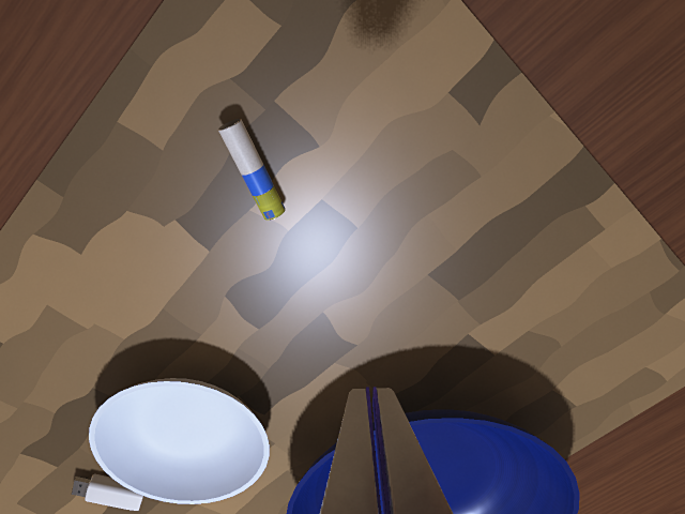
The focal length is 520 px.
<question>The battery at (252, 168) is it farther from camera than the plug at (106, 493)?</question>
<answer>no</answer>
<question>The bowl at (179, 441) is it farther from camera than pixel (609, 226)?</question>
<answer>yes</answer>
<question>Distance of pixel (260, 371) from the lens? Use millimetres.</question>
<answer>287 mm</answer>
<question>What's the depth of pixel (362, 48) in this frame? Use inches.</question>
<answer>8.1 in</answer>
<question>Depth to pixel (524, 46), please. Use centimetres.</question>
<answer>20.9 cm</answer>
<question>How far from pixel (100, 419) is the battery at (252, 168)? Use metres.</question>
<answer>0.160 m</answer>
